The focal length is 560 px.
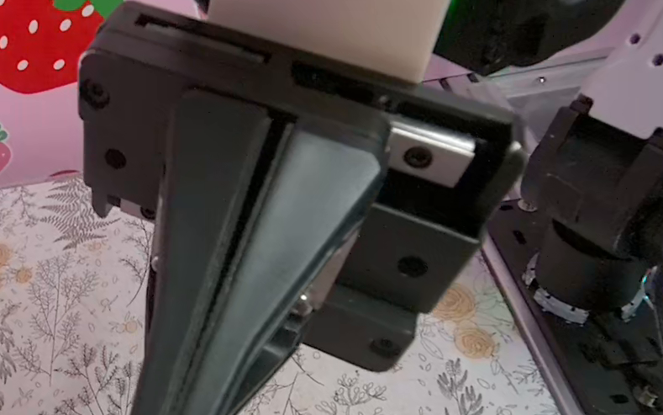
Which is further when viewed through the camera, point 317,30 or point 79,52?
point 79,52

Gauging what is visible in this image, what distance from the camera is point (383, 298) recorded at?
16.5 cm

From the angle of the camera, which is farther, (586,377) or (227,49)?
(586,377)

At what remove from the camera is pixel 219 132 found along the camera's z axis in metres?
0.121

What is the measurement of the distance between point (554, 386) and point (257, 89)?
40.4cm

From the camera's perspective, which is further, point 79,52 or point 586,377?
point 79,52

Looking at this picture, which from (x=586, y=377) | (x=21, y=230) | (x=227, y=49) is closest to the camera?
(x=227, y=49)

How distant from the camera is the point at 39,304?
50.1 centimetres

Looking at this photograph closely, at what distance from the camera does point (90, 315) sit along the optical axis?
0.493 meters

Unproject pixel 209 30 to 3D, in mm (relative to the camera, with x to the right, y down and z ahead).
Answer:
(-30, -41, 142)

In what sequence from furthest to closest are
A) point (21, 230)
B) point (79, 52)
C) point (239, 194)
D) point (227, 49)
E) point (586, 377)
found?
point (79, 52) > point (21, 230) > point (586, 377) > point (227, 49) > point (239, 194)

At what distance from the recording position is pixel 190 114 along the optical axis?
122 millimetres

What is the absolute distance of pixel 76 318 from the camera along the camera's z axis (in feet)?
1.607

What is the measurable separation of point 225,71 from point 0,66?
2.010 feet

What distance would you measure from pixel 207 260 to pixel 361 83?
0.059m

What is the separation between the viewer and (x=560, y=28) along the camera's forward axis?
235 mm

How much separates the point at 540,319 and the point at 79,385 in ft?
1.203

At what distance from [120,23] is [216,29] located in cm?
2.4

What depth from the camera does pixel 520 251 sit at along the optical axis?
0.546 m

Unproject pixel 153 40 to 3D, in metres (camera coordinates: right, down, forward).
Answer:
(-0.042, -0.038, 0.132)

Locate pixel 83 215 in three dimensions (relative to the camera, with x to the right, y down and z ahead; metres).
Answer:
(-0.276, 0.006, 0.595)

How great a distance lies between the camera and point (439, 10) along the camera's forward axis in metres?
0.132

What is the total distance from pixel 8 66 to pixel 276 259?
64.2cm
